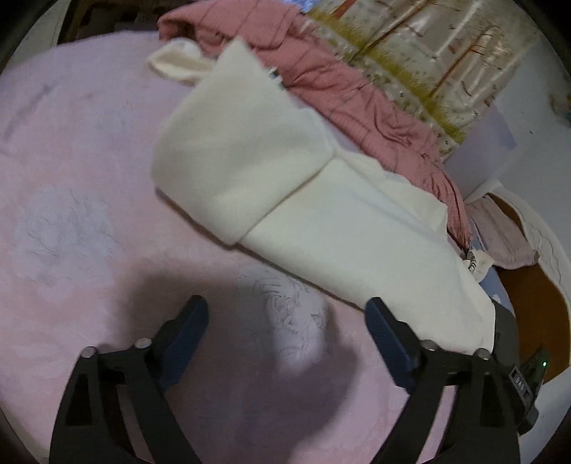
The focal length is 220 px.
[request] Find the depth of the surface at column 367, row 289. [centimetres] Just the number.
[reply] 15.1
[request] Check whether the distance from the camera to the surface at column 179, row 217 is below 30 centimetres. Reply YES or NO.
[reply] YES
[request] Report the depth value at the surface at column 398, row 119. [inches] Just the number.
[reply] 25.3
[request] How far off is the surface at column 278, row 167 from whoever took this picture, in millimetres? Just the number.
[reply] 130
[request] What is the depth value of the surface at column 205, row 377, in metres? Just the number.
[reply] 0.091
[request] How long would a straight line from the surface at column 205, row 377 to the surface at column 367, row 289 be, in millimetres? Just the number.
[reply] 123
